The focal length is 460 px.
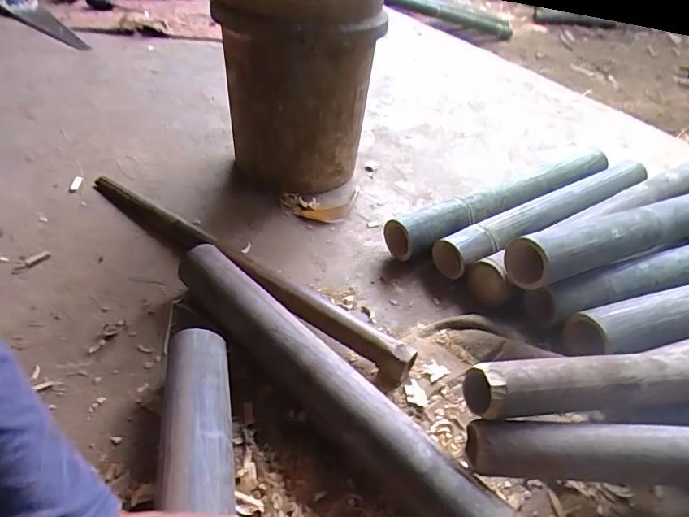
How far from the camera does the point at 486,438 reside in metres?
0.460

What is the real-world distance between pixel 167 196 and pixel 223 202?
0.116 m

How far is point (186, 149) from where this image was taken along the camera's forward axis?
1033mm

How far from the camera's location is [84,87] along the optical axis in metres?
1.066

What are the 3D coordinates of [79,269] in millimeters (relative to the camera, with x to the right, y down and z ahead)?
(-409, 17, 708)

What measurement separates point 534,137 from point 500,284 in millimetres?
673

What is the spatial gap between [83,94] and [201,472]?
0.961 m

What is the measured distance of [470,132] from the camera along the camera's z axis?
47.71 inches

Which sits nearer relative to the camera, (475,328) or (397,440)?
(397,440)

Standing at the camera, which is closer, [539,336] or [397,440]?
[397,440]

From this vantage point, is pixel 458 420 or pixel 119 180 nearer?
pixel 458 420

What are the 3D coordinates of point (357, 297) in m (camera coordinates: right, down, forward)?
(0.020, 0.061, 0.716)

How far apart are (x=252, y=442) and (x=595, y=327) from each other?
0.486 meters

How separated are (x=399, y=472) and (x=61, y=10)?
4.703 feet

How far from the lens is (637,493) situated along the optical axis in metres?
0.527

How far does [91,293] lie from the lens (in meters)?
0.673

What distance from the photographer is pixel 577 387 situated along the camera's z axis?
1.581 ft

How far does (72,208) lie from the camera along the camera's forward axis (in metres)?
0.837

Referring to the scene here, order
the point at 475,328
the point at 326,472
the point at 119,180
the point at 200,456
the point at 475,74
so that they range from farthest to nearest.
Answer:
the point at 475,74
the point at 119,180
the point at 475,328
the point at 326,472
the point at 200,456

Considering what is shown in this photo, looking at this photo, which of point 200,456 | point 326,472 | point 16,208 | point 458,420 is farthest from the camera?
point 16,208

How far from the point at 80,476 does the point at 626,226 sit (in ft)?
2.543

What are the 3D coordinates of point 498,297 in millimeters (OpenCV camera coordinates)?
(239, 60, 712)

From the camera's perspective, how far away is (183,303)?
26.48 inches
